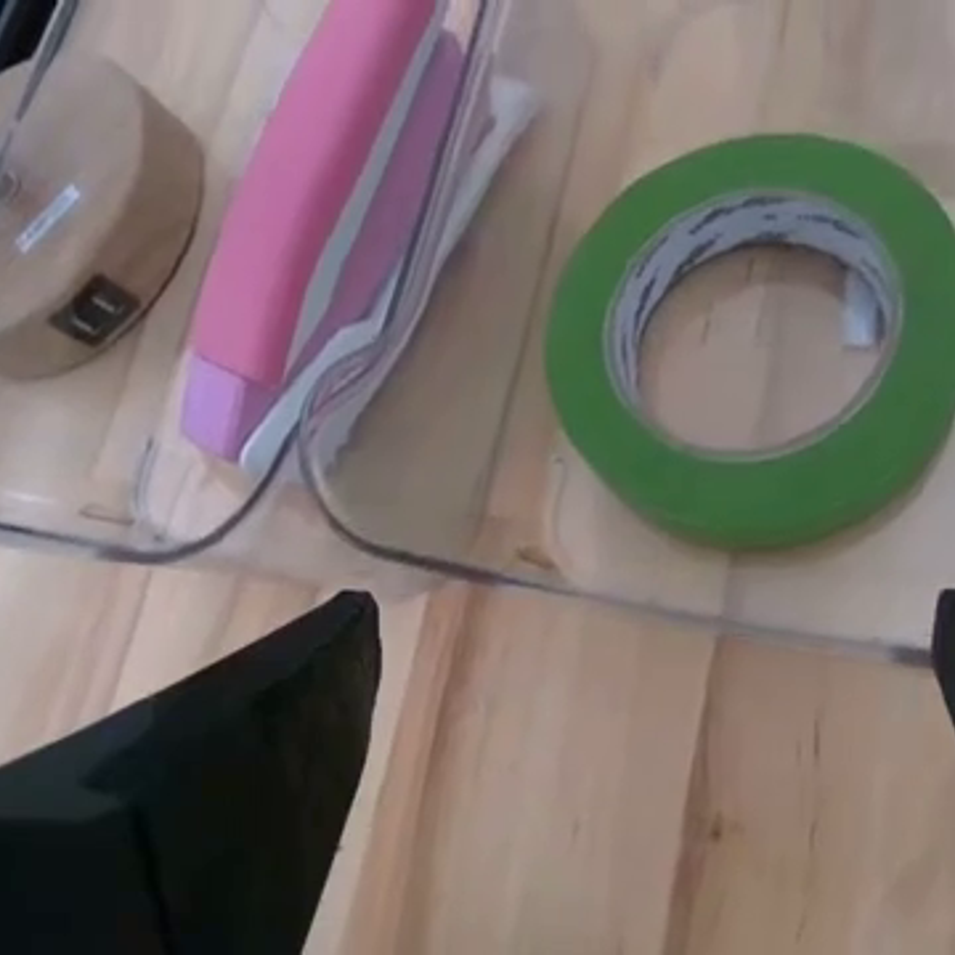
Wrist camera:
Were the wrist camera rolled upside down about its lens axis, would the round wooden puck show up to the left or right of the green tape roll?
Right
If the round wooden puck is going to bump into the green tape roll by moving sideways, it has to move which way in the picture, left or right?
Right
